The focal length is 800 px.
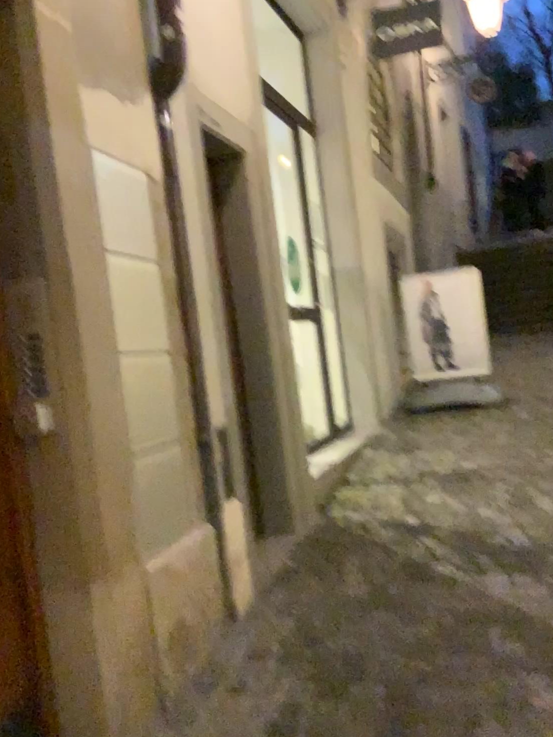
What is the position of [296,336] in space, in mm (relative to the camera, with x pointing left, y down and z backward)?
(-117, -185, -4535)

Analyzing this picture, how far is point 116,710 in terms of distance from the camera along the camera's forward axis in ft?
7.29

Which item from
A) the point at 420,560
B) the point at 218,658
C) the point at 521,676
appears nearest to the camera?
the point at 521,676

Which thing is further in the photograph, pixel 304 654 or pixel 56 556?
pixel 304 654

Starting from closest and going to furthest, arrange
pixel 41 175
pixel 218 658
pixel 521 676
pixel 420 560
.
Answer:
pixel 41 175 < pixel 521 676 < pixel 218 658 < pixel 420 560

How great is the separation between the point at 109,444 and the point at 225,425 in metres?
0.92

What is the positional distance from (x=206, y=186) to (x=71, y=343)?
1856mm

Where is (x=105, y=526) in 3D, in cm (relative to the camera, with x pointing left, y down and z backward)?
(48, 44, -225)

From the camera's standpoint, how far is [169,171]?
294 centimetres

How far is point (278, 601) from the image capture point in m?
3.15

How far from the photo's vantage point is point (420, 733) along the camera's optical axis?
215cm

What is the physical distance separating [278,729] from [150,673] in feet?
1.35

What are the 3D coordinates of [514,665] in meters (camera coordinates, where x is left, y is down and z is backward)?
(-0.74, 0.93, -2.48)

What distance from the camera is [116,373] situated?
7.84 feet

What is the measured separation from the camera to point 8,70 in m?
2.21

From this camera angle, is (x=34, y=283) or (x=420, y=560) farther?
(x=420, y=560)

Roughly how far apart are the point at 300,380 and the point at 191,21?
198 centimetres

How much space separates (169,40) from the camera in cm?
300

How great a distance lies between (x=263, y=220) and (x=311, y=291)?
100cm

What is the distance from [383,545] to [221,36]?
242 centimetres

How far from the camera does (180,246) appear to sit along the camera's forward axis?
117 inches

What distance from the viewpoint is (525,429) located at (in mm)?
4910

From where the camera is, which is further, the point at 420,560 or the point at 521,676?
the point at 420,560
